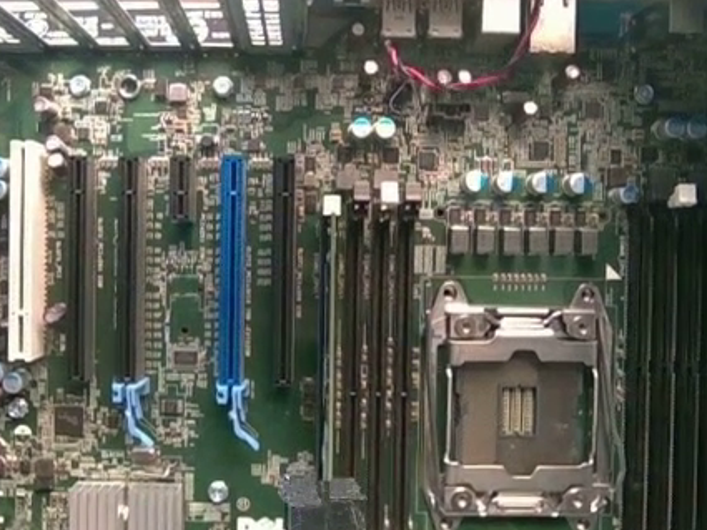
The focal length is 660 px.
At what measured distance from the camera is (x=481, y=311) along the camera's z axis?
0.272 m

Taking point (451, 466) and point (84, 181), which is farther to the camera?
point (451, 466)

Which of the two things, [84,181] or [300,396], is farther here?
[300,396]

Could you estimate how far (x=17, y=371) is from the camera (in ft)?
0.842

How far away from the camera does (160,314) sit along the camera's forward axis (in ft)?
0.868

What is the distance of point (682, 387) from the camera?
28.0 cm

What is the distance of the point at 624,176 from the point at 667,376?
83 mm

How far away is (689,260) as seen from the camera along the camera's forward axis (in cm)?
28.0

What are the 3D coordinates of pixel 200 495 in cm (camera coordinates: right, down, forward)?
(-6.4, 9.6, 26.8)

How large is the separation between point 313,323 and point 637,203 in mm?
140

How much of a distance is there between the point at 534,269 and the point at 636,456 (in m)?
0.086

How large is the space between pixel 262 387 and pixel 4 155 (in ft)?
0.472

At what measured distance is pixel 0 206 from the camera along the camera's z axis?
0.255 metres

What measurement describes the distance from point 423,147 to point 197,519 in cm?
18.0

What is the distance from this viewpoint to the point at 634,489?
280mm

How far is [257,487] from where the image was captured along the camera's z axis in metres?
0.271

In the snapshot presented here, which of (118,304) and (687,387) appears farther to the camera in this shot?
(687,387)

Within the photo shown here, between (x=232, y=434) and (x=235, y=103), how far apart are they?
0.137 metres

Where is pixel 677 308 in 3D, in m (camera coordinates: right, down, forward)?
(0.133, 0.018, 0.282)

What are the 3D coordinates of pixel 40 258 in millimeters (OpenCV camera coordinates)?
(-127, -3, 254)

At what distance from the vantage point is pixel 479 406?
0.901 ft
